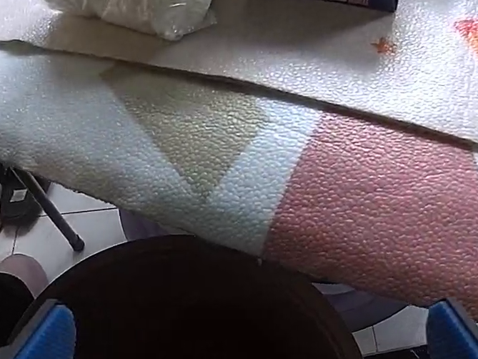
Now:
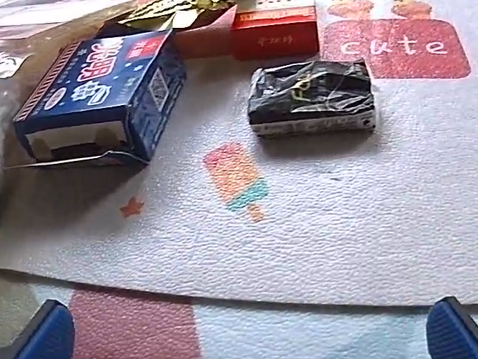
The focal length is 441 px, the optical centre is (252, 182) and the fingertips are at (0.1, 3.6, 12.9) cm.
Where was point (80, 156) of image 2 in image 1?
out of view
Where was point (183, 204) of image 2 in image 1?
[444, 57]
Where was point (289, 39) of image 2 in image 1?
out of view
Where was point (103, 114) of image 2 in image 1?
out of view
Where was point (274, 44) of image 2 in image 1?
out of view
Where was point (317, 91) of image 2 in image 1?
out of view
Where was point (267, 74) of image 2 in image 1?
out of view
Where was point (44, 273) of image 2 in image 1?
[279, 86]
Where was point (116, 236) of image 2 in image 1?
[371, 67]
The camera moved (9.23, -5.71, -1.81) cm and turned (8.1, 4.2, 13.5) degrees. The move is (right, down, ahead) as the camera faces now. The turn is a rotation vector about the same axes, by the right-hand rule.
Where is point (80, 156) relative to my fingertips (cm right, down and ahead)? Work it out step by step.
Match in image 1: out of view, so can't triangulate
Depth by eye ≈ 22.8 cm
Right of the camera ≈ -9.4 cm
Down from the camera ≈ -1.4 cm
Offset = (right, down, depth) - fingertips = (-9.4, -1.4, 22.8) - (0.1, 3.6, 12.9) = (-9.5, -5.0, 9.9) cm
Between the fingers? no
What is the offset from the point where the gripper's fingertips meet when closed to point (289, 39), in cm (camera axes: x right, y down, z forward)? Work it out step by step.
Match in image 1: out of view, so can't triangulate
Depth by eye ≈ 27.0 cm
Right of the camera ≈ 2.3 cm
Down from the camera ≈ -9.1 cm
Offset = (right, down, depth) - fingertips = (2.3, -9.1, 27.0) - (0.1, 3.6, 12.9) = (2.2, -12.7, 14.1) cm
Between the fingers? no
